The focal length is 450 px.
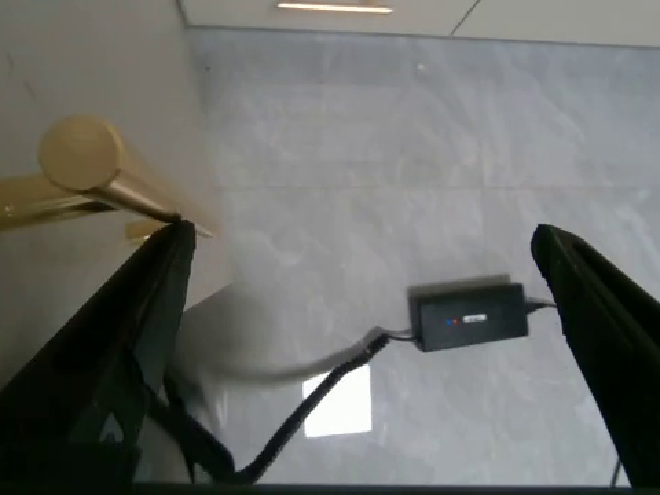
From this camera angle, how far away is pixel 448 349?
851mm

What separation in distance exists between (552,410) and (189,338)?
71.9 centimetres

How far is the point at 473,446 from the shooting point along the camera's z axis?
0.88m

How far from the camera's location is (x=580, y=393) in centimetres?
91.8

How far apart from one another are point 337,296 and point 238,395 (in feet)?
0.81

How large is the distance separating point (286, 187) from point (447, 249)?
0.33 meters

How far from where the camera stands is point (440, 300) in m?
0.82

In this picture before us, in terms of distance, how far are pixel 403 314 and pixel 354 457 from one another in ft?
0.92

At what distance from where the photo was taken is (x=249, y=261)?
799mm

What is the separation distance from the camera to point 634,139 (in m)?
0.97

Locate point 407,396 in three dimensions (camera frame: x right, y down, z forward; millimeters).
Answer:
(144, 277, 840)

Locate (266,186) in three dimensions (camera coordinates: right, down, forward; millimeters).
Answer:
(-114, -109, 807)

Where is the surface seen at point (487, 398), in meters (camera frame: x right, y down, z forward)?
(0.301, 0.288, 0.864)

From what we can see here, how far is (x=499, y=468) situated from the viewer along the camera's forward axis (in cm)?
89.6

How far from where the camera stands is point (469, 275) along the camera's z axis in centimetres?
87.5

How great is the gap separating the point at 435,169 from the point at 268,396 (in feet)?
1.73

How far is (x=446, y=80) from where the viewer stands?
35.30 inches

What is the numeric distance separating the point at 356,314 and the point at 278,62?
1.577ft
